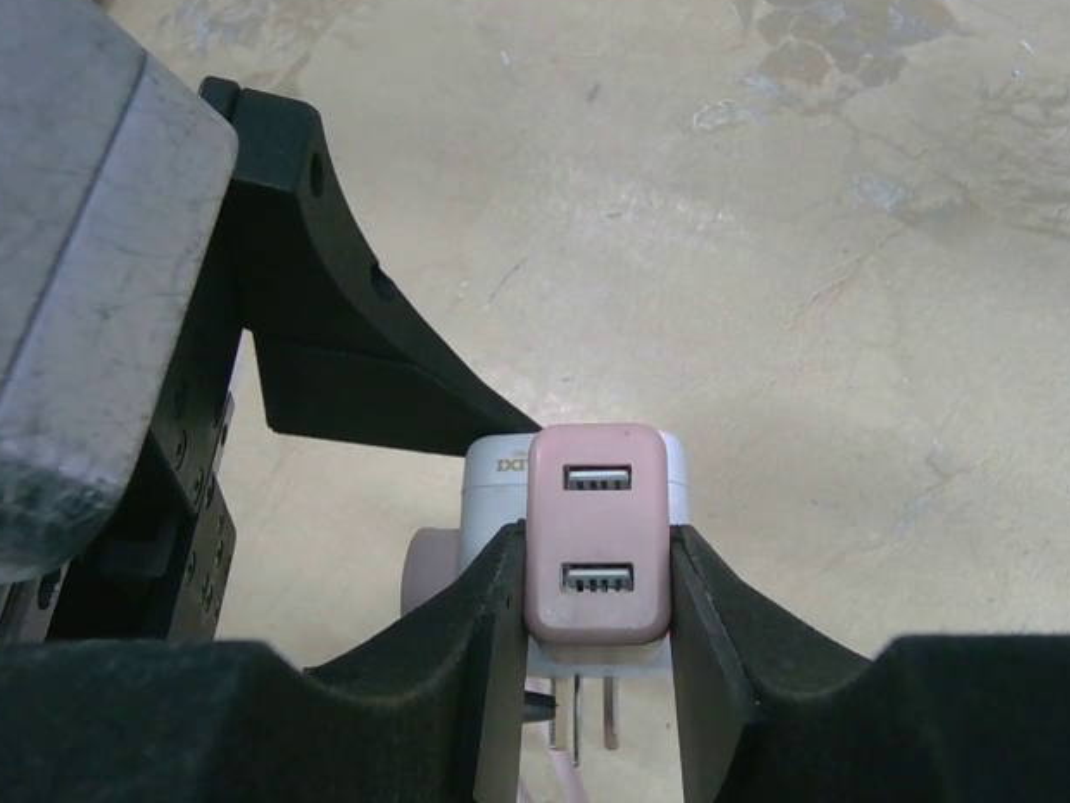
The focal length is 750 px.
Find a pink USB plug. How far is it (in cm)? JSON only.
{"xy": [594, 461], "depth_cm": 13.8}
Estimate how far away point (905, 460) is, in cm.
29.3
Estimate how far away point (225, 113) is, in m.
0.117
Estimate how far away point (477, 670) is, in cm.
7.7
